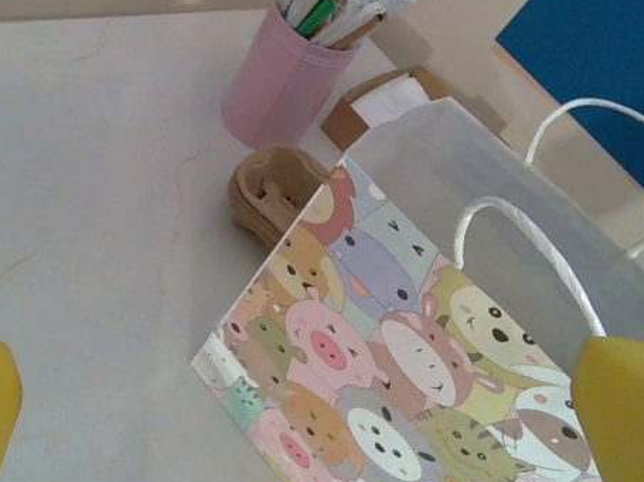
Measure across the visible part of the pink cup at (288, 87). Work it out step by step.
Physical span ≈ 9.6 cm
Edges: (242, 65), (322, 104)
Span in pixels = √((322 - 242)² + (104 - 65)²) = 89 px
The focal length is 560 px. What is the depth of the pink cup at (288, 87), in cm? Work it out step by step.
Depth = focal length × physical span / span in pixels = 560 × 9.6 / 89 = 60.4 cm
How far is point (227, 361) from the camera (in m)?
0.403
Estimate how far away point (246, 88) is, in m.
0.604
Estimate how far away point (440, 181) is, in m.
0.366
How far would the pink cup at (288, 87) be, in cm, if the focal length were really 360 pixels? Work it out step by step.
Depth = focal length × physical span / span in pixels = 360 × 9.6 / 89 = 38.8 cm
